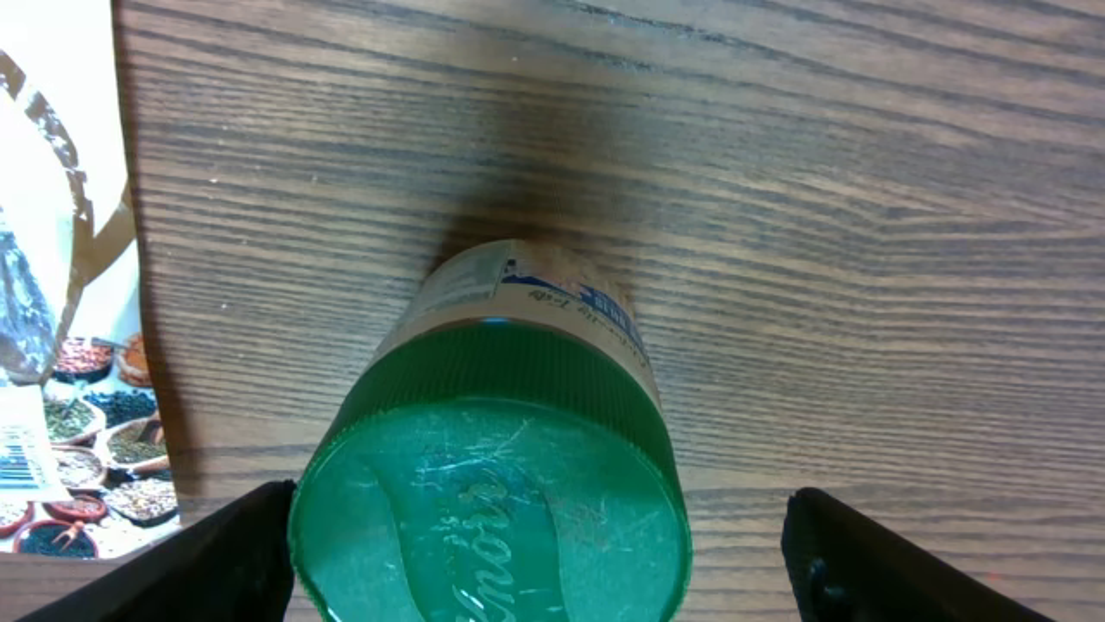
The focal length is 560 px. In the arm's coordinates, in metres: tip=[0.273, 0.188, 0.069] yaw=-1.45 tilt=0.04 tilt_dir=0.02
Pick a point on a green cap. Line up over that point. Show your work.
Green cap: at (489, 510)
Where the gripper would land: (546, 514)
Gap right in the picture ≈ -0.008 m
Gap up in the picture ≈ 0.011 m
Picture right, in the arm's axes = (cos(yaw), sin(yaw)) = (cos(-1.45), sin(-1.45)) = (0.121, -0.993)
Picture up, in the arm's axes = (-sin(yaw), cos(yaw)) = (0.993, 0.121)
Move = gap right · picture right + gap up · picture up = -0.008 · (0.121, -0.993) + 0.011 · (0.993, 0.121) = (0.010, 0.009) m
Goal = tip + move = (0.273, 0.188) + (0.010, 0.009) = (0.283, 0.197) m
Distance to move = √(0.010² + 0.009²) = 0.013 m
Lined up before moving (within 0.02 m)? 0.013 < 0.02, so yes
